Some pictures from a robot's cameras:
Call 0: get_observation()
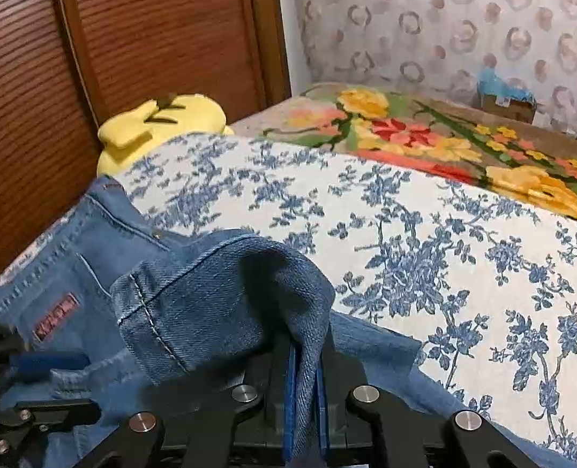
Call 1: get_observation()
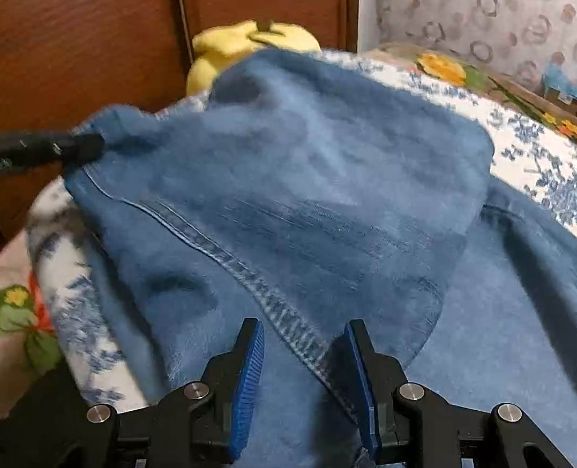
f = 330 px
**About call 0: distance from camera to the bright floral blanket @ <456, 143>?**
94.8 centimetres

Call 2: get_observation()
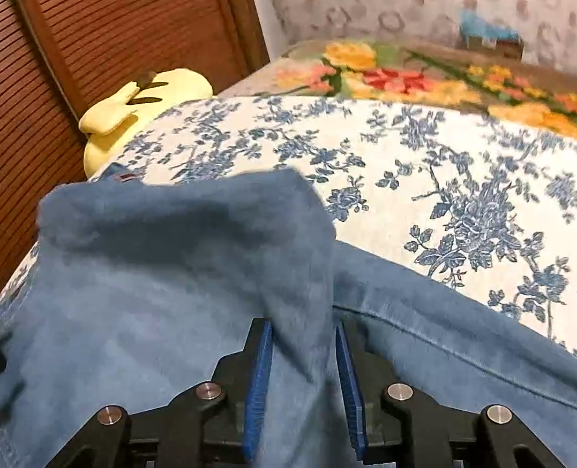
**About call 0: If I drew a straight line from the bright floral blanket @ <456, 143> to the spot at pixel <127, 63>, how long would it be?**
102.2 centimetres

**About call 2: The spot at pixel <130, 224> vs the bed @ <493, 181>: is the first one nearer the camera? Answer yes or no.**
yes

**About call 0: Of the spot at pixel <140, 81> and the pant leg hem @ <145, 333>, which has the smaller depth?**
the pant leg hem @ <145, 333>

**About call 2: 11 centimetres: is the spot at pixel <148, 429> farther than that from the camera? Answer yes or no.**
no

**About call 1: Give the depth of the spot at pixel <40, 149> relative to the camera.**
18.0 centimetres

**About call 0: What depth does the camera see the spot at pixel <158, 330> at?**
10.0 centimetres

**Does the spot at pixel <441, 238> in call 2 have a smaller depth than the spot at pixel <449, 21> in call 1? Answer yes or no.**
yes

